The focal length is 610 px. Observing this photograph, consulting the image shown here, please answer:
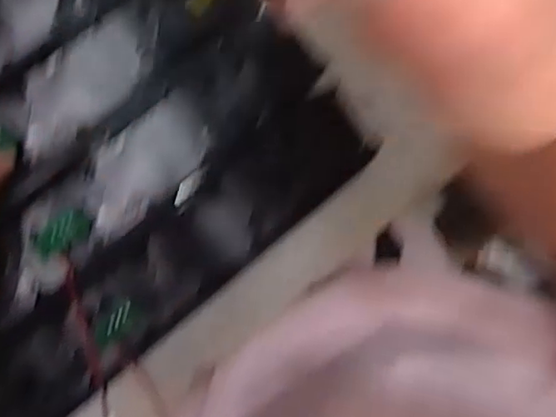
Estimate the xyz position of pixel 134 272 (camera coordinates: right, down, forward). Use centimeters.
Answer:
(-7.8, 3.4, 32.9)

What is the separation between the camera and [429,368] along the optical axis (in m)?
0.215

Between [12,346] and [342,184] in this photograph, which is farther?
[342,184]

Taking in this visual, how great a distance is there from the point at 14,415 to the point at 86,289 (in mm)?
72

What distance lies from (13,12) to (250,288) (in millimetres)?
197

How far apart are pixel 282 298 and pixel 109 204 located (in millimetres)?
109

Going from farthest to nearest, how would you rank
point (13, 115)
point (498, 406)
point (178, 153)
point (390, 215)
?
point (390, 215) → point (178, 153) → point (13, 115) → point (498, 406)

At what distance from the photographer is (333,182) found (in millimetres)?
344

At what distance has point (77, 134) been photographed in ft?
1.032

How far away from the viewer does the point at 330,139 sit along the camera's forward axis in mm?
335

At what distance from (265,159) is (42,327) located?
0.147m

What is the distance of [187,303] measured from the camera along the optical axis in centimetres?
33.4

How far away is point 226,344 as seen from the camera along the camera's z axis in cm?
34.4

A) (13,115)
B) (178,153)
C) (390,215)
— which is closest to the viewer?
(13,115)

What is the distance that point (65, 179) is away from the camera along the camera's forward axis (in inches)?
12.37

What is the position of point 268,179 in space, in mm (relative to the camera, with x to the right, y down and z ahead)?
(-6, -16, 335)

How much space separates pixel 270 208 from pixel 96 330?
0.372 feet

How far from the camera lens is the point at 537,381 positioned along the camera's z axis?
0.216 m

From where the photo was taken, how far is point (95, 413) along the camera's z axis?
1.063 feet

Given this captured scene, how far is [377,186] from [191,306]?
0.121 metres

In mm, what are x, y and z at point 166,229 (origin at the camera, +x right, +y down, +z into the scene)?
(-61, 11, 332)

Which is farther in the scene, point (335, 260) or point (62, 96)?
point (335, 260)
